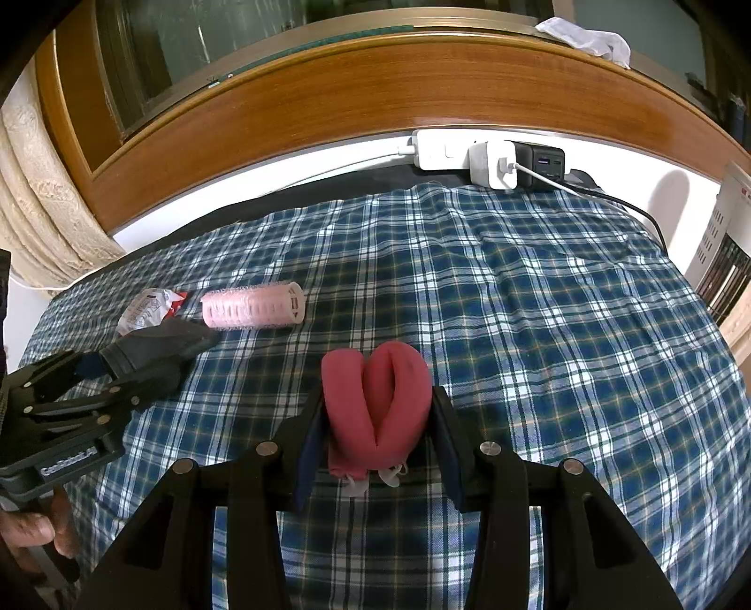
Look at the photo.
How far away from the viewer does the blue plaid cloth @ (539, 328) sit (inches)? approx. 5.6 in
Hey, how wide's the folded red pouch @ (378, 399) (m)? approx. 0.037 m
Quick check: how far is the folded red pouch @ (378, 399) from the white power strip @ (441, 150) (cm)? approx. 25.0 cm
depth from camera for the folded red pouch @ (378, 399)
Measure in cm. approx. 10.4 cm
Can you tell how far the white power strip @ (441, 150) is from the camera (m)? approx. 0.246 m
